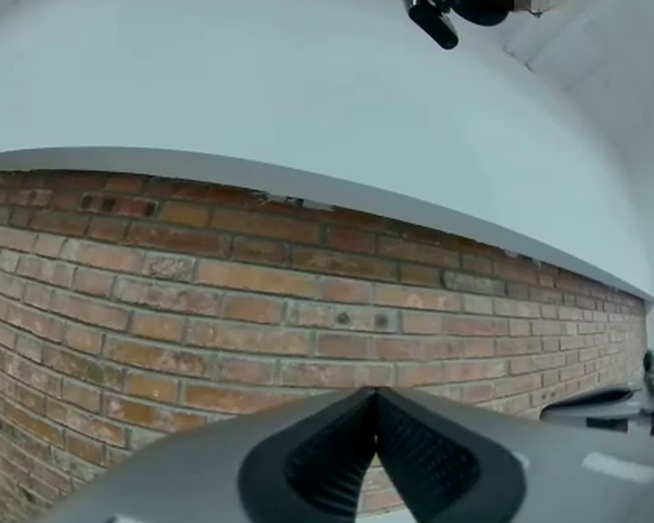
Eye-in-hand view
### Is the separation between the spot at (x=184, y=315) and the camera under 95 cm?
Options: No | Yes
Yes

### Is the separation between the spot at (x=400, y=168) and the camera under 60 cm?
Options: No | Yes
Yes

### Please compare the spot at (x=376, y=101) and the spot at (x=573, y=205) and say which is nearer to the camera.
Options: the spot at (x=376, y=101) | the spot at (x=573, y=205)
the spot at (x=376, y=101)

